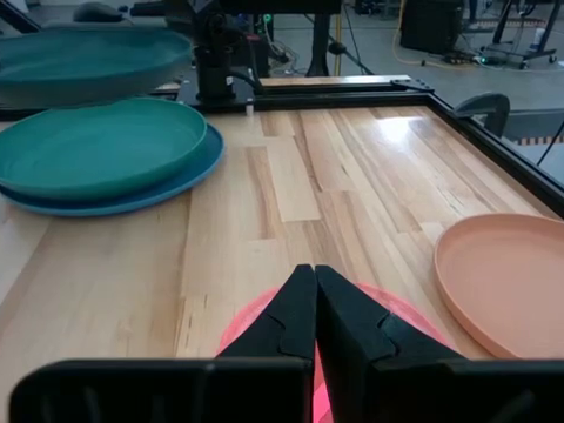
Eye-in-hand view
How far does the teal plate at (92,143) lie from the point of view of this shot?
19.5 inches
what is distance between the point at (181,349) and the teal plate at (92,143)
13.7 inches
Say the depth of the point at (129,227).
14.7 inches
Tell me the distance from the viewpoint to the point at (255,186).
17.3 inches
Not the pixel distance, the real one: how far is the point at (142,373) from the point at (272,227)?
13.4 inches
Estimate depth: the point at (44,134).
19.0 inches
